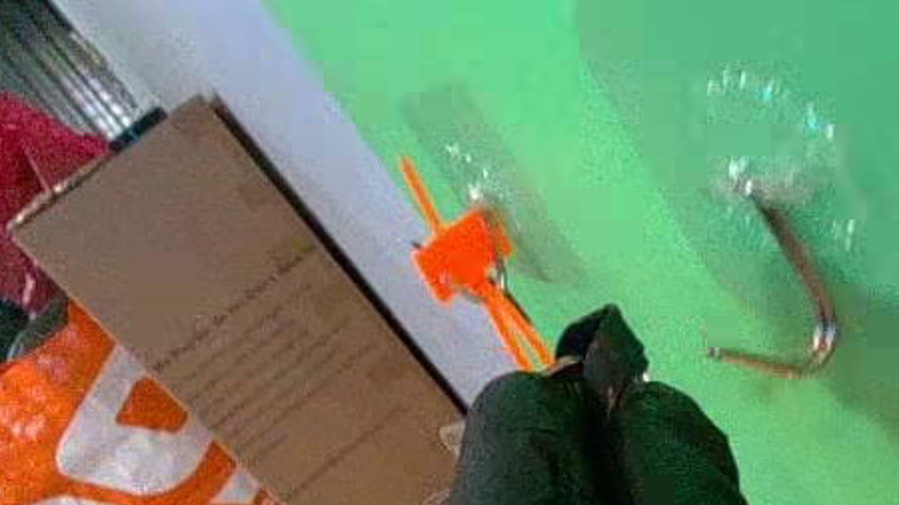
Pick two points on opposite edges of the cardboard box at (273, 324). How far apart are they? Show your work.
Real span: about 15.9 cm
Edge pixels: (189, 409), (337, 261)
Span in the image = sqrt((337 - 189)^2 + (409 - 261)^2) = 209 px
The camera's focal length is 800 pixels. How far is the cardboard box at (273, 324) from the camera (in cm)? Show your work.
Depth = focal length * real span / span in the image = 800 * 15.9 / 209 = 60.9 cm
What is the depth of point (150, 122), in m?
0.585
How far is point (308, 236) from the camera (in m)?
0.598
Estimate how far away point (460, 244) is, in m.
0.193
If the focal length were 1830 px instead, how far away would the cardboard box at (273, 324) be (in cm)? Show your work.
Depth = focal length * real span / span in the image = 1830 * 15.9 / 209 = 139.2 cm
